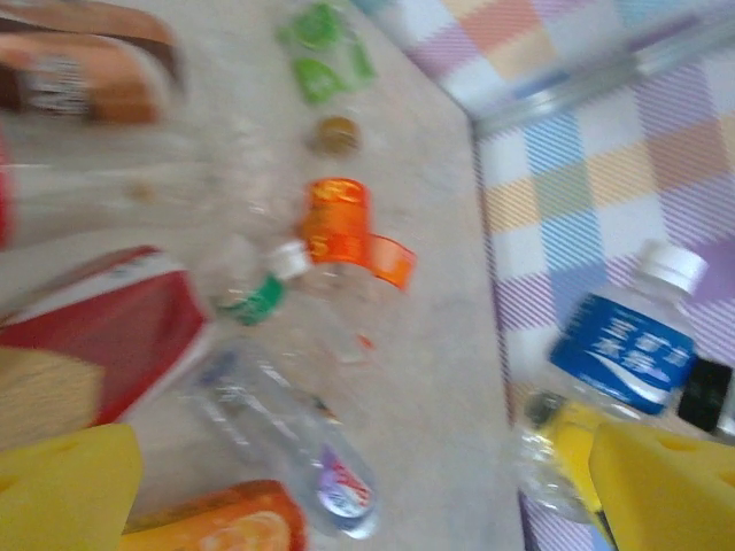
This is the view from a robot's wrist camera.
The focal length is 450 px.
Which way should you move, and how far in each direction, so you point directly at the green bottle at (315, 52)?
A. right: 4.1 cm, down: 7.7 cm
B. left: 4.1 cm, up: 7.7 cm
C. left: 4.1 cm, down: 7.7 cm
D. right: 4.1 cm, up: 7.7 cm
B
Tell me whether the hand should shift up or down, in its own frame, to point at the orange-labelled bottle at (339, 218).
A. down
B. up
A
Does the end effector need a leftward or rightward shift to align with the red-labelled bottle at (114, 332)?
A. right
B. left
B
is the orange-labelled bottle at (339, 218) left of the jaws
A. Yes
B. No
A
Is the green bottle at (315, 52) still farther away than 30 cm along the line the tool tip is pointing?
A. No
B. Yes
B
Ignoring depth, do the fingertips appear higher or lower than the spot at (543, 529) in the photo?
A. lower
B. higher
B
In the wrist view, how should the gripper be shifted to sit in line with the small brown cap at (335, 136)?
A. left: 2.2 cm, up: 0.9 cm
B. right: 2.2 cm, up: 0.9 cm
A
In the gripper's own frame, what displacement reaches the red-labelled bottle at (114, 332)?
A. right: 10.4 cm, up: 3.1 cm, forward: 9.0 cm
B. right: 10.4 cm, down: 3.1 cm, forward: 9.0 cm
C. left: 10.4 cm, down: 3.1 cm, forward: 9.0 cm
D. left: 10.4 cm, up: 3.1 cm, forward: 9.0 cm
C
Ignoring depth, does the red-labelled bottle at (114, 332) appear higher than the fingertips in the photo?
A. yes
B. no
A
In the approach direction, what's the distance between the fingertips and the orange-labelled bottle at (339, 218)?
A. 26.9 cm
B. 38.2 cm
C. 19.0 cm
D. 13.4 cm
A
